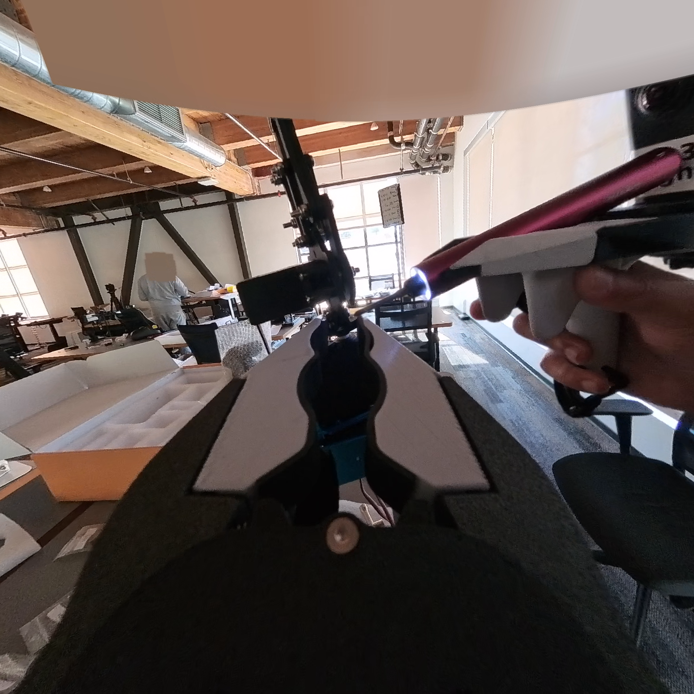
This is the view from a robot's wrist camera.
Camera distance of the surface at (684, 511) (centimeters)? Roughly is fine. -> around 96 cm
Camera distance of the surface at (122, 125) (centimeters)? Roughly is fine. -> around 298 cm
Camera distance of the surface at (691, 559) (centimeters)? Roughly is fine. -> around 81 cm
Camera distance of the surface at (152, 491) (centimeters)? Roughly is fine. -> around 6 cm
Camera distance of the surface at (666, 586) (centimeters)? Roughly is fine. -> around 78 cm
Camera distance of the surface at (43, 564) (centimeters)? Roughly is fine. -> around 34 cm
